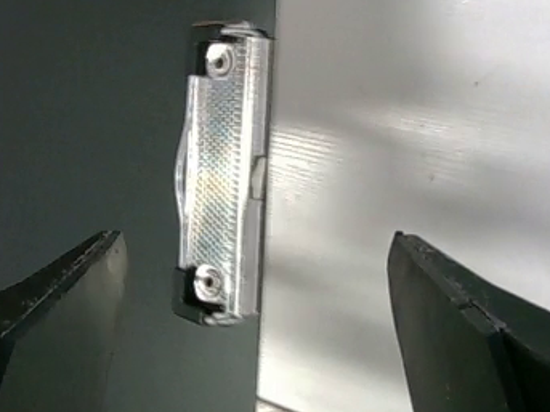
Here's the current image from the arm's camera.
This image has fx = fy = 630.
what's the gap in depth from the spot at <28, 260> to the spot at <313, 93>
Report lengths in cm. Digits only. Answer: 17.5
What distance is the spot at <230, 294> from the camera at? Report lengths in cm. Digits only. Answer: 20.4
What's the distance to the desk at <517, 56> from the camera position? Report lengths in cm. Digits only. Answer: 37.9
Estimate the camera's range to the spot at <2, 143>. Report lengths in cm. Digits only. Answer: 25.6
What is the distance between the spot at <385, 28> and the desk at <517, 56>, measured point to point? Report lengths in cm. Digits only. Answer: 8.2
Find the distance between the spot at <146, 32> and the camera. Report lengths in cm. Digits only. Answer: 21.6
Now determine: the spot at <385, 28> or the spot at <432, 332>, which is farther from the camera? Answer: spot at <385, 28>
